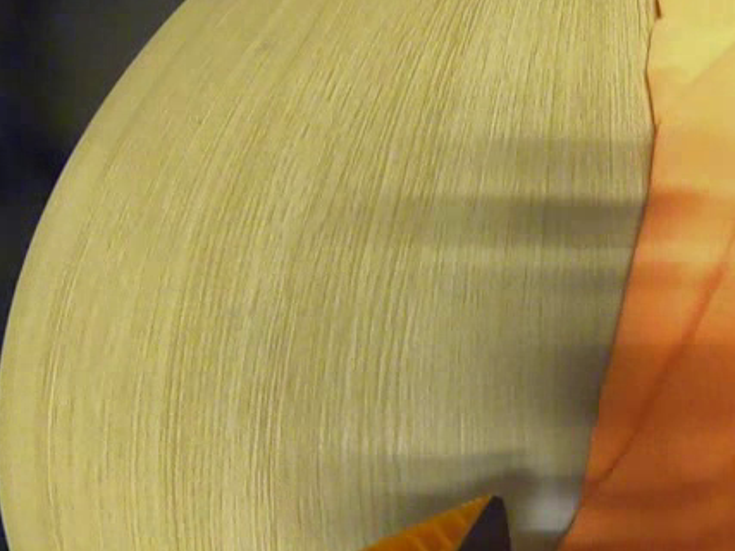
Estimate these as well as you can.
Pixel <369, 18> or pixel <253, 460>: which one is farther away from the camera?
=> pixel <369, 18>
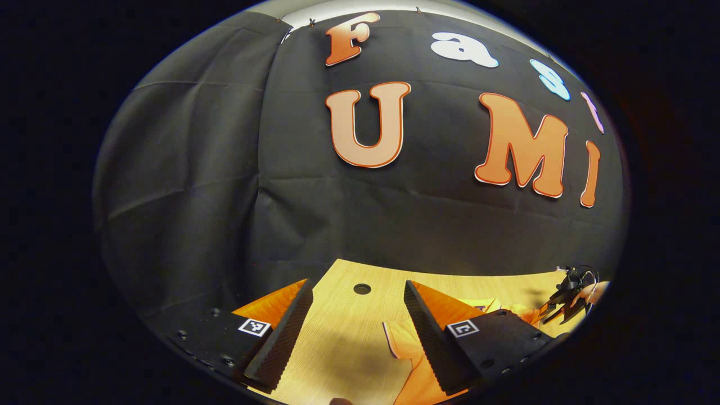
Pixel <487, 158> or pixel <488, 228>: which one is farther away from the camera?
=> pixel <488, 228>
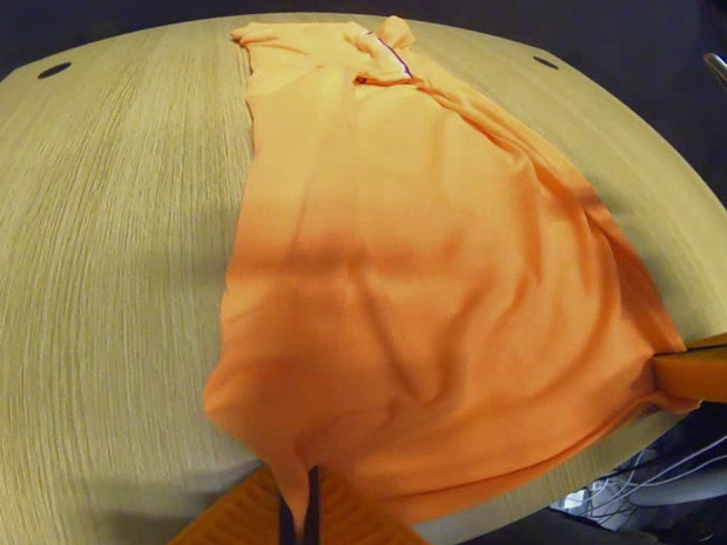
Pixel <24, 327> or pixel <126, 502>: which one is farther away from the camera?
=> pixel <24, 327>
